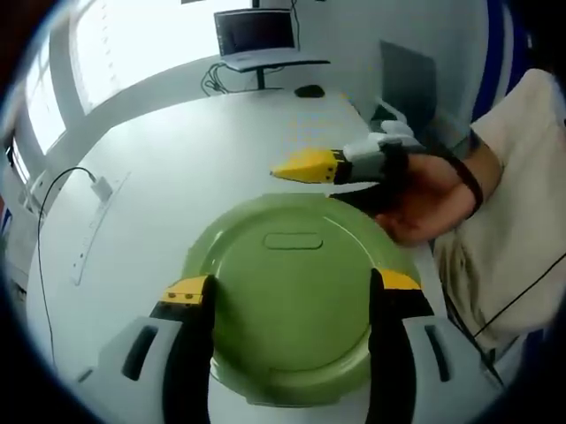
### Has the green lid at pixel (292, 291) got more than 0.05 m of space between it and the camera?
Yes

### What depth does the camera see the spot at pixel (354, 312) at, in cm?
9.4 cm

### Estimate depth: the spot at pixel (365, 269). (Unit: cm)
11.3 cm

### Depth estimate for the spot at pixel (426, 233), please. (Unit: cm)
15.0 cm

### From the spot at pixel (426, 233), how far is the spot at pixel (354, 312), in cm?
11.9 cm

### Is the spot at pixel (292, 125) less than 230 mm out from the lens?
No

